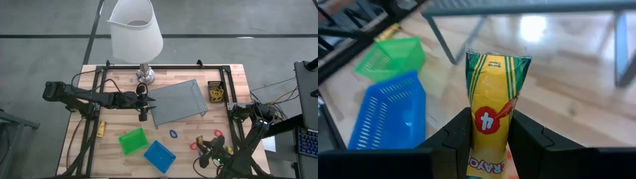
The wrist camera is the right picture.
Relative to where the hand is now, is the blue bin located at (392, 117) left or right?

I'd say left.

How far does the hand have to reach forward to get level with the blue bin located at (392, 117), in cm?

19.5 centimeters more.

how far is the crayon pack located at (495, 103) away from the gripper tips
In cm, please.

Something like 3.0 centimeters.

